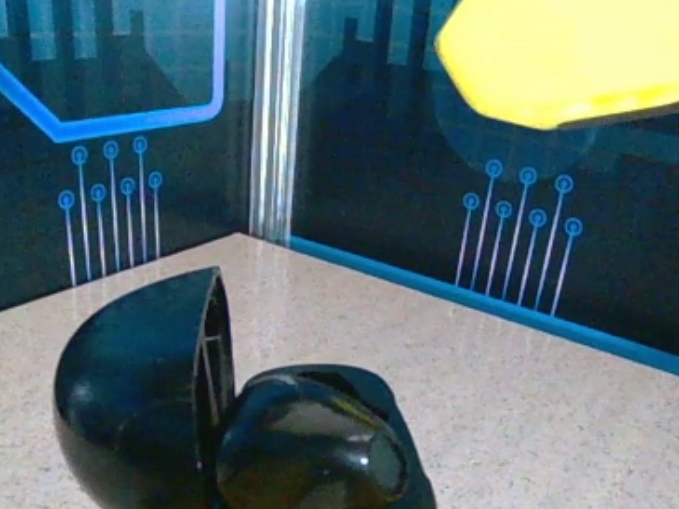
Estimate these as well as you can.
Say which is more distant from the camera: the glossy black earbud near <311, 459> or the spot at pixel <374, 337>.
spot at pixel <374, 337>

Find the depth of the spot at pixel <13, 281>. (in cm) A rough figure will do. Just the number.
64

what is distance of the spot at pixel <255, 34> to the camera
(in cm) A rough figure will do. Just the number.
83

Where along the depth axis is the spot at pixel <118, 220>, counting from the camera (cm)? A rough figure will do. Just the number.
73

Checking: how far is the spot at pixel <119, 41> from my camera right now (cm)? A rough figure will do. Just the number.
69

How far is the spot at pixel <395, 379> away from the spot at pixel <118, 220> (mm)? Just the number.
336

